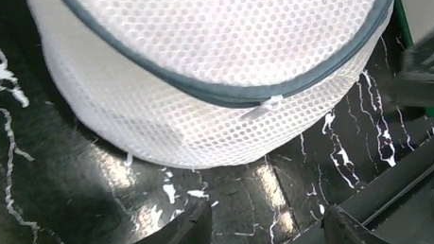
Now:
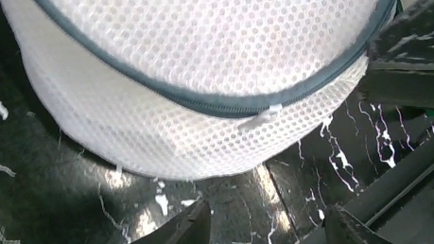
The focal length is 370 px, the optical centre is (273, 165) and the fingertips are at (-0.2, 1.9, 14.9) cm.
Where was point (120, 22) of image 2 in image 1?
[135, 16]
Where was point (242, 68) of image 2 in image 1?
[246, 60]
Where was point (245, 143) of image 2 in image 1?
[249, 134]
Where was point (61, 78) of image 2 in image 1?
[79, 68]
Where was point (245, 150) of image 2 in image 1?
[249, 142]
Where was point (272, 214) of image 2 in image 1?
[275, 206]
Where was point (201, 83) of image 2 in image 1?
[208, 73]
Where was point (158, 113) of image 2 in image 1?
[167, 104]
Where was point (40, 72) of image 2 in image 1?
[60, 63]
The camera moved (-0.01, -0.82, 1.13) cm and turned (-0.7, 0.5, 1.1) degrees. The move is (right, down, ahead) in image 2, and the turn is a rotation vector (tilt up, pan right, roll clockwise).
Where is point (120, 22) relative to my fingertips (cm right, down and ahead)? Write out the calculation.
Same point in image 1: (135, 16)
Lens distortion: small
With the camera's turn undone = (135, 16) rotated by (0.7, -0.5, -1.1) degrees = (128, 13)
Disparity in y = 13 - 22 = -9 px, too small to triangulate
Depth ≈ 13.2 cm
Right of the camera = (x - centre x) * depth / focal length = (120 - 273) * 13.2 / 370 = -5.5 cm
Down from the camera = (y - centre y) * depth / focal length = (22 - 165) * 13.2 / 370 = -5.1 cm
Offset = (right, down, depth) - fingertips = (-5.5, -5.1, 13.2) - (-0.2, 1.9, 14.9) = (-5.3, -7.0, -1.7) cm
Between the fingers? no
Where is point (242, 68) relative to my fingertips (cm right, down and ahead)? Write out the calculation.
Same point in image 1: (246, 60)
Lens distortion: small
With the camera's turn undone = (246, 60) rotated by (0.7, -0.5, -1.1) degrees = (241, 56)
Disparity in y = 56 - 68 = -12 px
Pixels from centre = 56 - 165 = -109 px
Depth = (focal length * move down - pixels from centre * move ahead) / disparity = (370 * (-0.82) - (-109) * 1.13) / (-12) = (-303.4 - (-123.17)) / (-12) = -180.23 / (-12) = 15.0 cm
Right of the camera = (x - centre x) * depth / focal length = (242 - 273) * 15.0 / 370 = -1.3 cm
Down from the camera = (y - centre y) * depth / focal length = (68 - 165) * 15.0 / 370 = -3.9 cm
Offset = (right, down, depth) - fingertips = (-1.3, -3.9, 15.0) - (-0.2, 1.9, 14.9) = (-1.1, -5.8, 0.1) cm
Between the fingers? no
